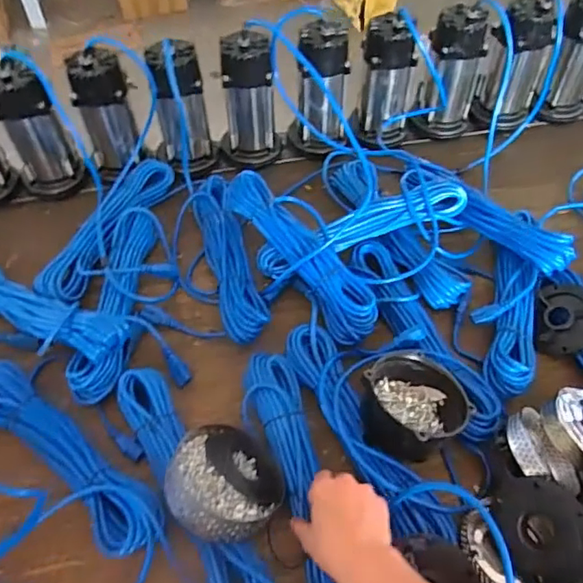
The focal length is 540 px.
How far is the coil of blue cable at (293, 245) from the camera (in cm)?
83.9
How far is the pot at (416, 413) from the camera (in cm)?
68.8
